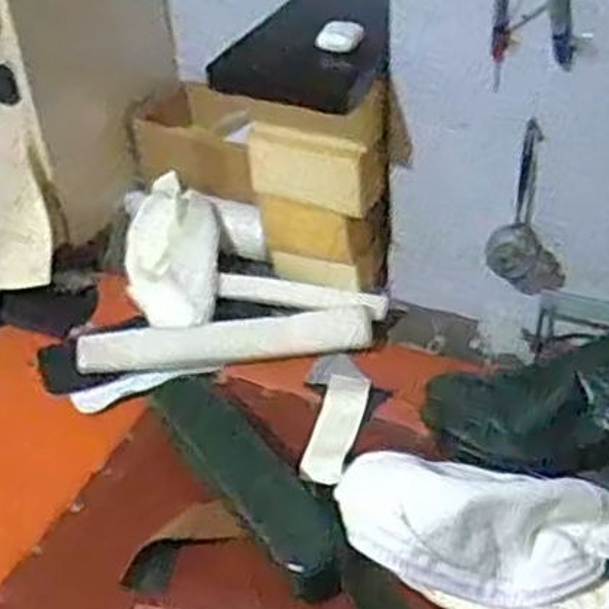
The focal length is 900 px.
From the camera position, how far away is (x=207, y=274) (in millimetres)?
1106

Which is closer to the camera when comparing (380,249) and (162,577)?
(162,577)

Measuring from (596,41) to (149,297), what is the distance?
58.1 cm

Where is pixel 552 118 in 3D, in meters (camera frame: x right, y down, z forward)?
(0.264, -0.198, 0.924)

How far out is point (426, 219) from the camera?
105.1 centimetres

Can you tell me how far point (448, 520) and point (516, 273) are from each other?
1.121 ft

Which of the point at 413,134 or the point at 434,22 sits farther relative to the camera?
the point at 413,134

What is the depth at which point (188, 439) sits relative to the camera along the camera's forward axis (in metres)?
0.953

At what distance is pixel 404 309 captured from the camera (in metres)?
1.113

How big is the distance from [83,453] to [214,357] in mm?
174

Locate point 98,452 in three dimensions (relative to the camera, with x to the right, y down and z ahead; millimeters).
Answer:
(-223, 160, 1039)

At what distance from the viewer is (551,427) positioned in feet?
2.979

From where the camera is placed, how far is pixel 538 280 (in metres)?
1.035

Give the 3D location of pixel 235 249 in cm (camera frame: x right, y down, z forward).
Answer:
(-8.9, -7.4, 119.9)

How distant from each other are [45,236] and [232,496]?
448 mm

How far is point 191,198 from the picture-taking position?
1.169 metres

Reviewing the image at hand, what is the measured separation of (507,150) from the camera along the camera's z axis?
3.161ft

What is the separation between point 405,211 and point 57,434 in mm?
465

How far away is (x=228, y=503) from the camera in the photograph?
0.890 m

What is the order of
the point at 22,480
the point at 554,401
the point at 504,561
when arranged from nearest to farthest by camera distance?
1. the point at 504,561
2. the point at 554,401
3. the point at 22,480

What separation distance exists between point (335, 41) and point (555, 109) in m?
0.243

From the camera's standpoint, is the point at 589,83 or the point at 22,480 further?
the point at 22,480

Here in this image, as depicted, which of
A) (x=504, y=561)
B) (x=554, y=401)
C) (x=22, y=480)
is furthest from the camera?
(x=22, y=480)
